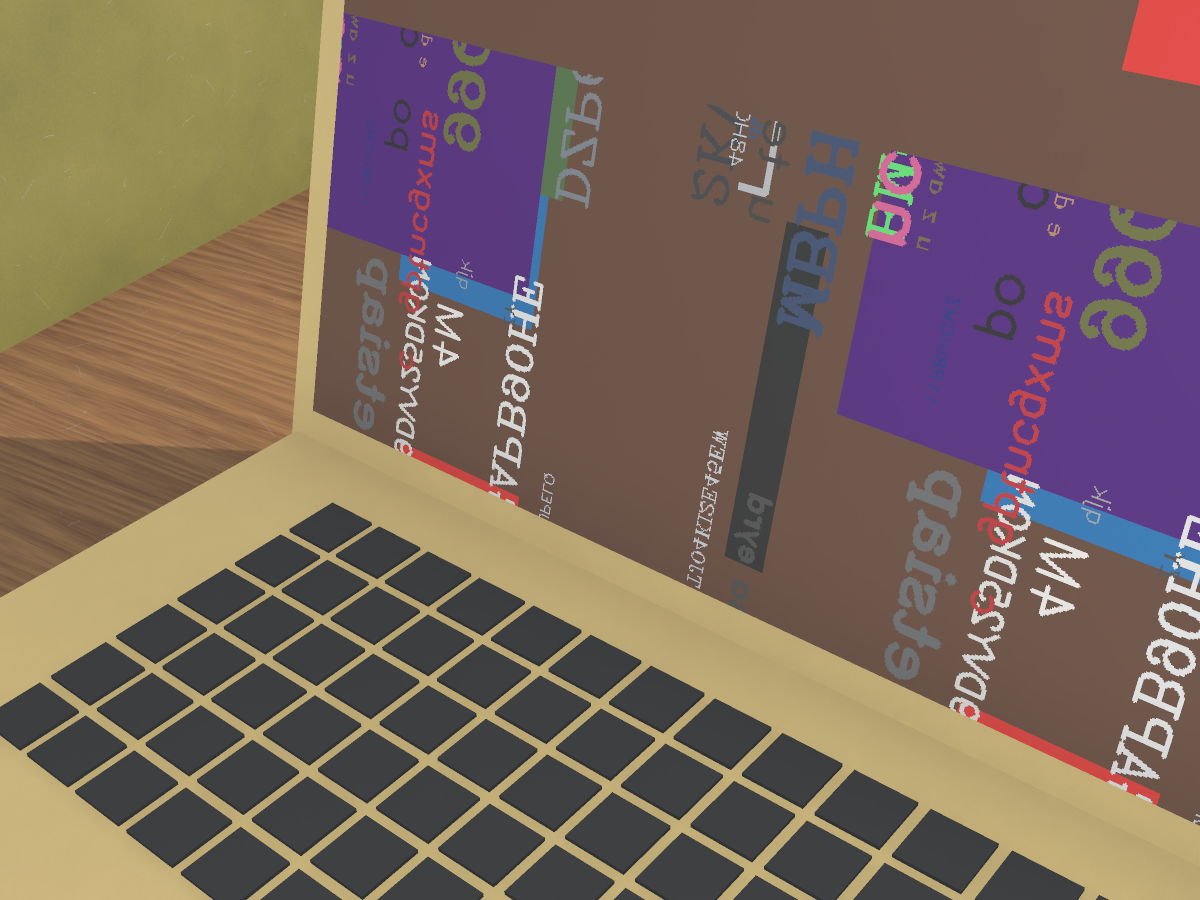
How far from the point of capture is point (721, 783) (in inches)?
13.31

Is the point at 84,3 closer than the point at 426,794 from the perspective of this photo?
No

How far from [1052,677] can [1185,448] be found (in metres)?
0.059

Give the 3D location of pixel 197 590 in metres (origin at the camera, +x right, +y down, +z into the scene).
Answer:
(-0.105, 0.037, 0.401)

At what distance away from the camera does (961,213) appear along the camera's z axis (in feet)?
1.043

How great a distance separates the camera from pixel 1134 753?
12.50 inches

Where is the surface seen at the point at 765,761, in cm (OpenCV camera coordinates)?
(3.7, 6.9, 34.2)

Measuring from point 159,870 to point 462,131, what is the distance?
0.197m

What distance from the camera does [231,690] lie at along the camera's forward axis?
1.206ft

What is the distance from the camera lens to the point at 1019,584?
0.326 metres

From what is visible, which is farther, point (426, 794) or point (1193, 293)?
point (426, 794)

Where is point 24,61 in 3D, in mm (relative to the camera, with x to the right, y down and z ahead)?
(-194, -131, 516)

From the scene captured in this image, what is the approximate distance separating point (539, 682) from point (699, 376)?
3.25 inches

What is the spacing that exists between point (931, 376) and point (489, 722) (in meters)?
0.128

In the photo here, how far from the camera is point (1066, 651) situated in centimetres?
32.3

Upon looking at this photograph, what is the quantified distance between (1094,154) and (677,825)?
162mm

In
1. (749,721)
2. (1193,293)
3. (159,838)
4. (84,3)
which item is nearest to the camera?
(1193,293)

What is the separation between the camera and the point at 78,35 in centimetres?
53.2

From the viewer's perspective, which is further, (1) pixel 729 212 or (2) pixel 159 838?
(1) pixel 729 212

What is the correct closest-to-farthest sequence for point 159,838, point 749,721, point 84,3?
1. point 159,838
2. point 749,721
3. point 84,3

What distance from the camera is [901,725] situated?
351 millimetres

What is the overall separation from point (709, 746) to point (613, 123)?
0.149m

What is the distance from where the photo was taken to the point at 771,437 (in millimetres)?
358
